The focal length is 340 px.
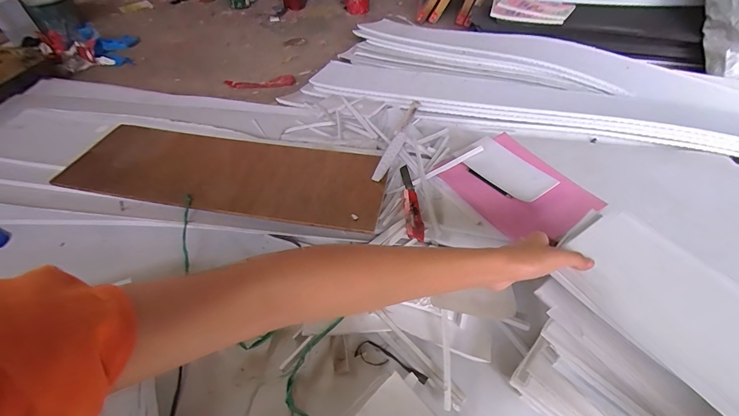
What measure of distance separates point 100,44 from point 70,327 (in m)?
1.71

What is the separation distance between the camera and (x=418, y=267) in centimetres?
27.7

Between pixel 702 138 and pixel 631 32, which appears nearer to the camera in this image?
pixel 702 138

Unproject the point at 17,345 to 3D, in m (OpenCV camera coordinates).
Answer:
(-0.150, 0.058, 0.144)

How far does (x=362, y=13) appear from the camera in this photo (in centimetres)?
170.9

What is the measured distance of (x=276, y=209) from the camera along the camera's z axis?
669mm

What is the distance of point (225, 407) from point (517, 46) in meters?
1.33

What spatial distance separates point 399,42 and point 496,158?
83.0cm

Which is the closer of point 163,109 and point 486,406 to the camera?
point 486,406

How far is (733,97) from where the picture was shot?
3.133 feet

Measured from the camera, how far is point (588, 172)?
843 millimetres

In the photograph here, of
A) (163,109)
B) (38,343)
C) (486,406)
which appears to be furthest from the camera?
(163,109)

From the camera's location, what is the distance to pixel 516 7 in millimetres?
1417

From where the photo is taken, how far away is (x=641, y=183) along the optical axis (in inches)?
31.72

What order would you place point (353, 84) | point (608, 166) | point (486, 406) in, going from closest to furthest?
point (486, 406) < point (608, 166) < point (353, 84)

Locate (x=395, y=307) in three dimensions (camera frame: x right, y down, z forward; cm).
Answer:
(4.4, 16.4, 55.7)

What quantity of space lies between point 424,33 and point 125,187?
1.17 m

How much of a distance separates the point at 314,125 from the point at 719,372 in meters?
0.87

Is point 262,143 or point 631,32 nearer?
point 262,143

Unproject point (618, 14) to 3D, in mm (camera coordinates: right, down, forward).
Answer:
(982, -766, 1335)

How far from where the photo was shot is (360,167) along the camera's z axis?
735 mm

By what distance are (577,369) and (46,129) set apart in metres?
1.29

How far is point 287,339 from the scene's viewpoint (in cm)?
54.3
